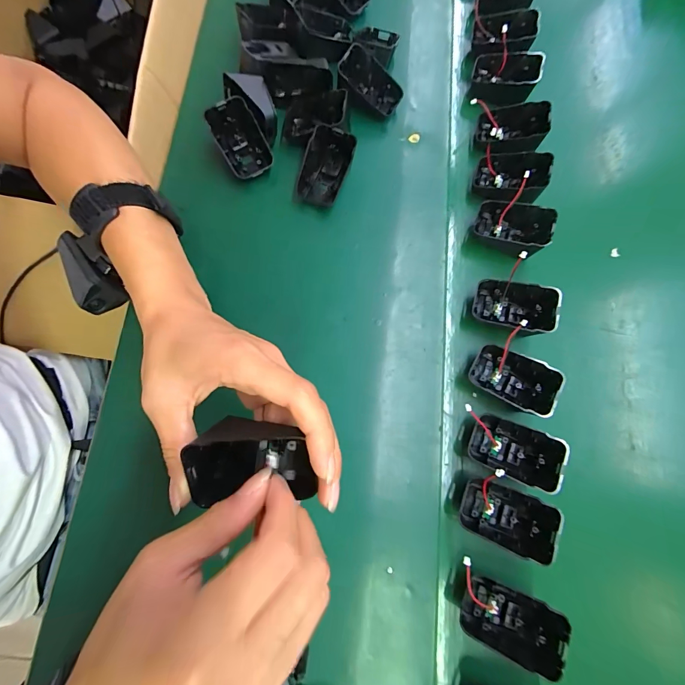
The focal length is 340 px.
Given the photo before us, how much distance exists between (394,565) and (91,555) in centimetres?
24.5

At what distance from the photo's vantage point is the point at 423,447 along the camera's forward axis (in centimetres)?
29.2

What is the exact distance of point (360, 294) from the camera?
0.325 m

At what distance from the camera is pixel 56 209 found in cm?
32.6

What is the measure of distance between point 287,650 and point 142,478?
252 millimetres

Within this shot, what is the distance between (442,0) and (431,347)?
43.7 cm

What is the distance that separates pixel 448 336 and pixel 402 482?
0.140m

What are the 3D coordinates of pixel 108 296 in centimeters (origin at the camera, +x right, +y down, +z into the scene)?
(-17.7, -3.5, 25.7)

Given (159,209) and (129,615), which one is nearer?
(129,615)

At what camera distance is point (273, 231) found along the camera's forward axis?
34.1cm

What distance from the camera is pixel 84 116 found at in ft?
0.836

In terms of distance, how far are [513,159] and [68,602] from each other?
542 mm

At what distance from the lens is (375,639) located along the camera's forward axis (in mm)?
256

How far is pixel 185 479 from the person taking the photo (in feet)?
0.596

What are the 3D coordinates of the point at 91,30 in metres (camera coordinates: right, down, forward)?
(-0.413, -0.514, 0.559)

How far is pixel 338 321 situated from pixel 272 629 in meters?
0.233

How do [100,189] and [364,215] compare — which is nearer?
[100,189]

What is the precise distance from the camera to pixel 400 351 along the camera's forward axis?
309 mm

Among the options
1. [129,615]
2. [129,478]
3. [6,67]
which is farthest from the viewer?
[129,478]

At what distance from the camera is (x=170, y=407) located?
0.185 metres

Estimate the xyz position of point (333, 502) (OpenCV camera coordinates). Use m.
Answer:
(-0.005, 0.086, 0.182)

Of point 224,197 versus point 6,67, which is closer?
point 6,67

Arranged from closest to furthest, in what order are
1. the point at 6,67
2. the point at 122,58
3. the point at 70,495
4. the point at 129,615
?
the point at 129,615
the point at 6,67
the point at 70,495
the point at 122,58
